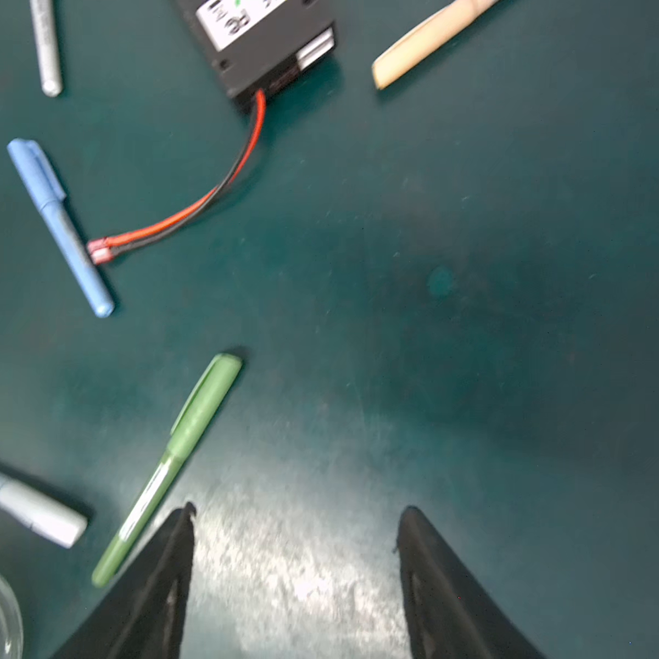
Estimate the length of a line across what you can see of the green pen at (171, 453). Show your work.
Real size: about 13.9 cm
Edges: (93, 583), (231, 355)
Size in pixels = sqrt((231 - 93)^2 + (583 - 355)^2) = 267 px
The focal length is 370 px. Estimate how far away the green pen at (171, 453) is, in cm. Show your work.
Distance from the camera = focal length * real size / size in pixels = 370 * 13.9 / 267 = 19.3 cm
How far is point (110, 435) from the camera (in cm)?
21.9
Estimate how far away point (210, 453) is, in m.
0.203
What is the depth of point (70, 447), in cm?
22.4
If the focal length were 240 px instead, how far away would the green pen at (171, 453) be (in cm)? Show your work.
Distance from the camera = focal length * real size / size in pixels = 240 * 13.9 / 267 = 12.5 cm
